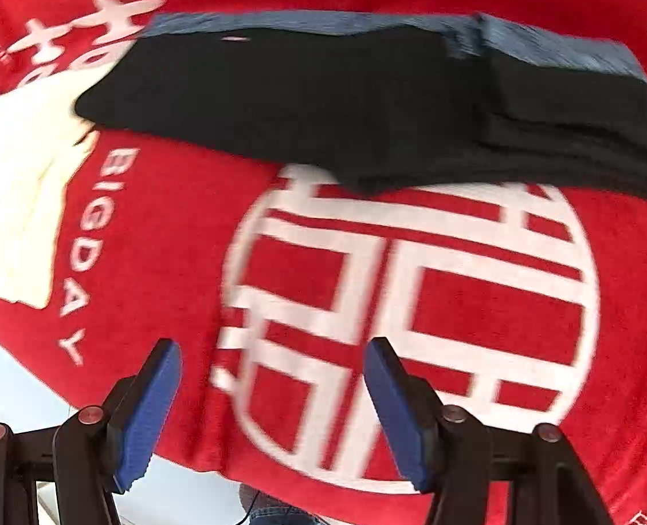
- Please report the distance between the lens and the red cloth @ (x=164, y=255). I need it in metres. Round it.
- 0.25 metres
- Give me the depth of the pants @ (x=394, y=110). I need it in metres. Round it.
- 0.23 metres
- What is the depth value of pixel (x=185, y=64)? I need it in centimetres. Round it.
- 28 centimetres
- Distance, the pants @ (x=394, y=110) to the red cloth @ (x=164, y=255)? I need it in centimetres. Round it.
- 21 centimetres
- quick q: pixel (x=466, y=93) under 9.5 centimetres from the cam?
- no
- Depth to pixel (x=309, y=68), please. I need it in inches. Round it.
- 10 inches
